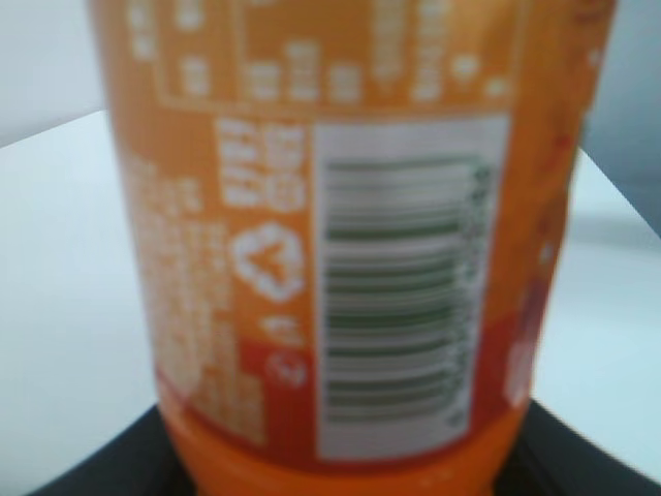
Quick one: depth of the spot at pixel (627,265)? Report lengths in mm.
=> roughly 306 millimetres
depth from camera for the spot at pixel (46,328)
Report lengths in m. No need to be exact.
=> roughly 0.25 metres
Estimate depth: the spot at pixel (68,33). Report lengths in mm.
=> roughly 545 millimetres
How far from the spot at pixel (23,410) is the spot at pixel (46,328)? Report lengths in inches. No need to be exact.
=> roughly 2 inches
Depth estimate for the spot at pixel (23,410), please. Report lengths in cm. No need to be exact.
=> roughly 21 centimetres
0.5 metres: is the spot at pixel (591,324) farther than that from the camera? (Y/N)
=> N
